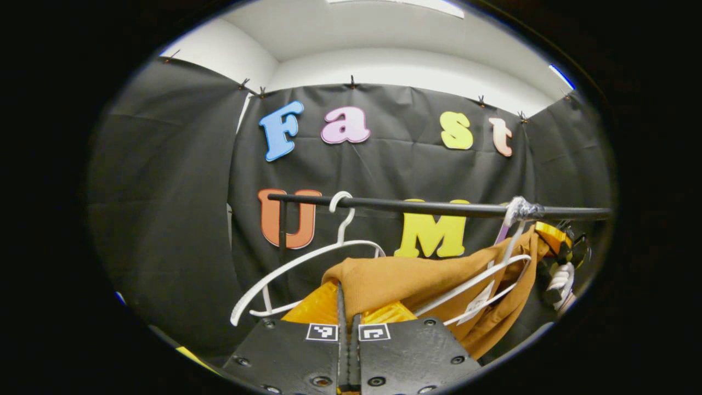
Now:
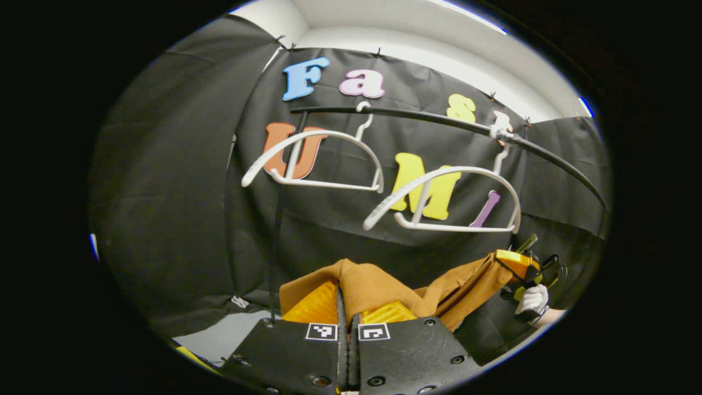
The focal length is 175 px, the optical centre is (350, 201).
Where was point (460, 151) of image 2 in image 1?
[465, 178]
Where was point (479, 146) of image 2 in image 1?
[483, 165]
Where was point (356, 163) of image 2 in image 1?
[358, 221]
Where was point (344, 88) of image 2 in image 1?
[326, 135]
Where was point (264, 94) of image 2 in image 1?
[246, 155]
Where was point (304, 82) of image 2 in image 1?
[283, 136]
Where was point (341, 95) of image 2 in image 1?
[326, 146]
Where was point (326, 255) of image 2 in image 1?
hidden
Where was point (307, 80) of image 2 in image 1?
[286, 133]
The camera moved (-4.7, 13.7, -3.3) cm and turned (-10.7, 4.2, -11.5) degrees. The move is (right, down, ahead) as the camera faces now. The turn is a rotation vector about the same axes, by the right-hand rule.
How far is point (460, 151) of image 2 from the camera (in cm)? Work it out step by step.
In image 1: (465, 178)
Lens distortion: too large to triangulate
Depth by eye ≈ 68.3 cm
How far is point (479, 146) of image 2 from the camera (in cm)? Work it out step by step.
In image 1: (483, 165)
Lens distortion: too large to triangulate
Depth by eye ≈ 66.7 cm
